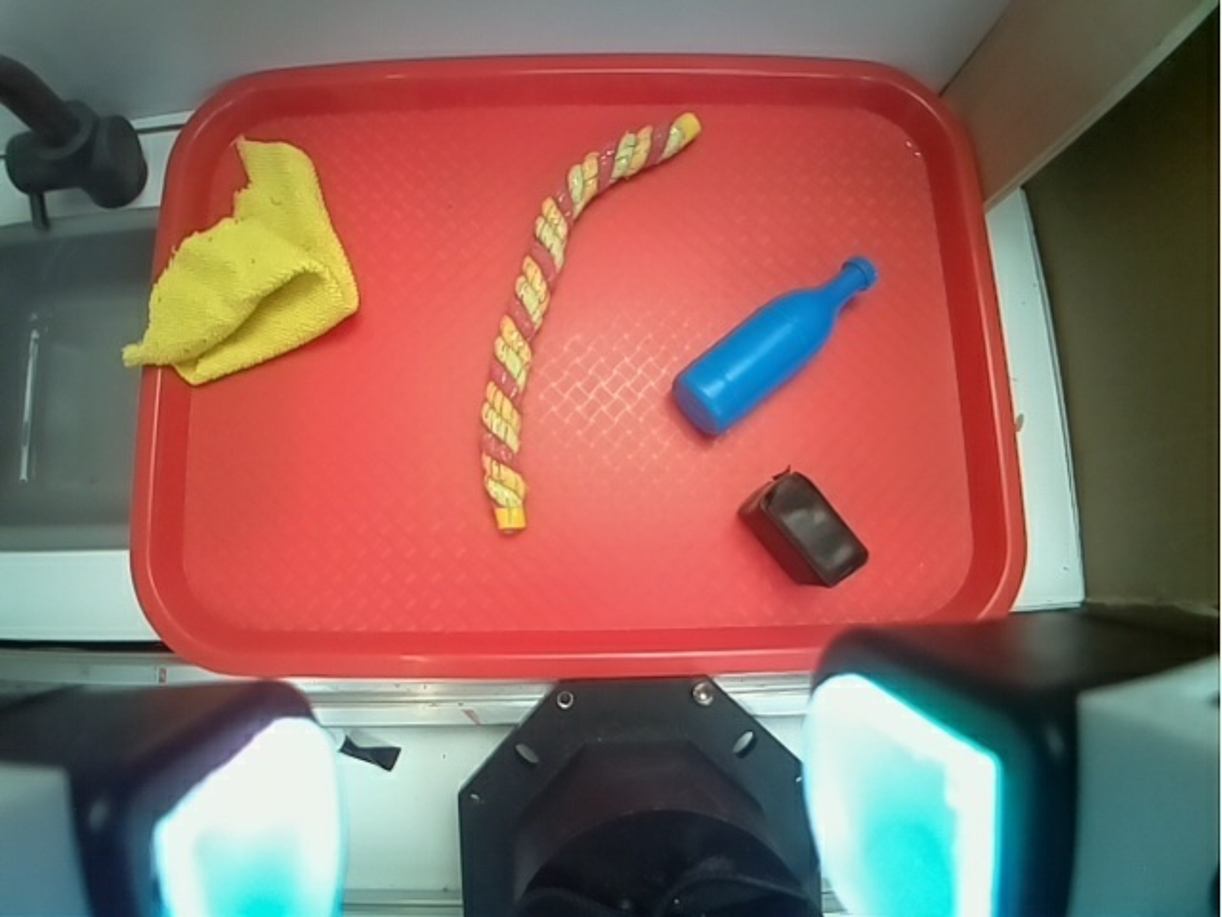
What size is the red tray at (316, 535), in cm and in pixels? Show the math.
Physical span ~ 40.8 cm
Edge pixels: (145, 377), (1002, 357)
Span in the image = sqrt((1002 - 145)**2 + (377 - 357)**2) = 857 px
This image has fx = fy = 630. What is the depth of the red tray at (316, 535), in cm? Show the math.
Distance from the camera = focal length * physical span / span in the image = 630 * 40.8 / 857 = 30.0 cm
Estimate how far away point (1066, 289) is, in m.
0.314
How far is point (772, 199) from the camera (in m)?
0.314
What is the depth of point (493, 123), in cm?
31.4
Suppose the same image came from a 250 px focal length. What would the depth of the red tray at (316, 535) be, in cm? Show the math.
Distance from the camera = focal length * physical span / span in the image = 250 * 40.8 / 857 = 11.9 cm
